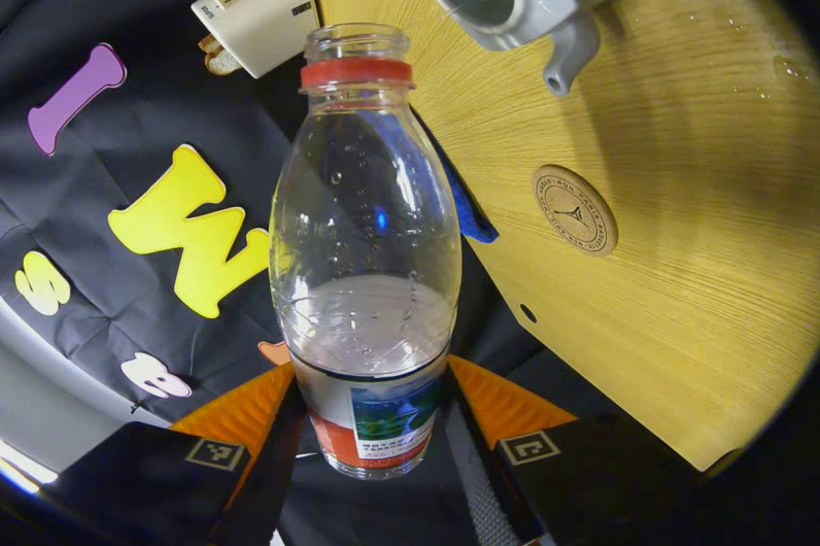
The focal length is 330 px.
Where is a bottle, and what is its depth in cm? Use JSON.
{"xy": [365, 261], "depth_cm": 8.4}
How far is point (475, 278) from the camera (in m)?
0.711
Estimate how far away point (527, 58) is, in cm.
18.1
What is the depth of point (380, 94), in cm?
8.5
